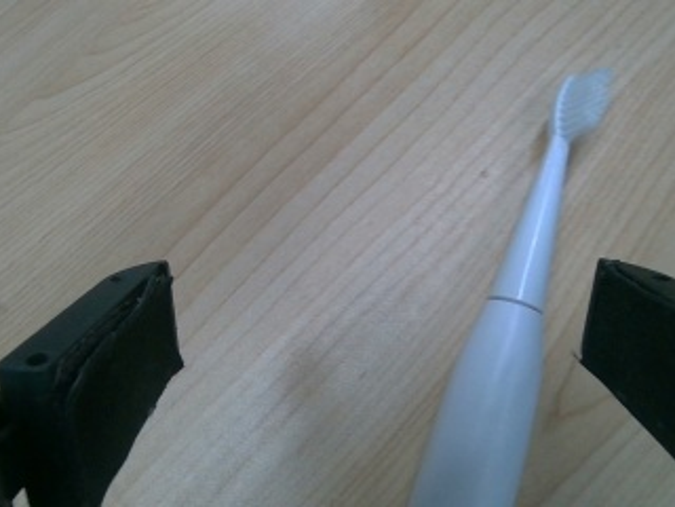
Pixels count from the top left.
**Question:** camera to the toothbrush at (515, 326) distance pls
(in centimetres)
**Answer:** Roughly 13.3 cm

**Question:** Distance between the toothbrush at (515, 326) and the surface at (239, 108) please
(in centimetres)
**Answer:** Roughly 13.1 cm

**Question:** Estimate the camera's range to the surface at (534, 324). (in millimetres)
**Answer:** Roughly 134 mm

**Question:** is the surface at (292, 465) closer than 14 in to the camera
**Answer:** Yes

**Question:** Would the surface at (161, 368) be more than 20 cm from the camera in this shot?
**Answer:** No

